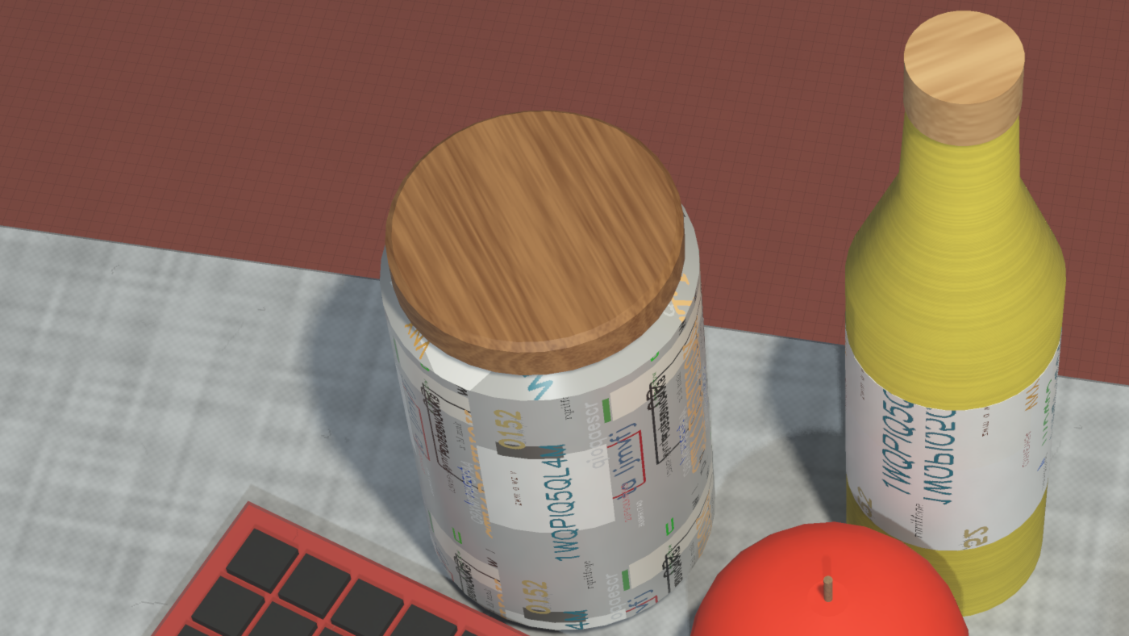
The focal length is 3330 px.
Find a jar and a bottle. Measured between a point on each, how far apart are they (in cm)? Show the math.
Jar: at (552, 366), depth ~ 89.4 cm
Bottle: at (956, 324), depth ~ 88.3 cm
Gap across the image ~ 10.8 cm
Depth gap = 89.4 - 88.3 = 1.1 cm
Total distance = sqrt(gap across the image**2 + depth gap**2) = sqrt(10.8**2 + 1.1**2) = 10.9 cm
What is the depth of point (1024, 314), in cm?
88.8
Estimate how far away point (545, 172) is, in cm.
91.9
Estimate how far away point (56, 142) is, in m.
2.207
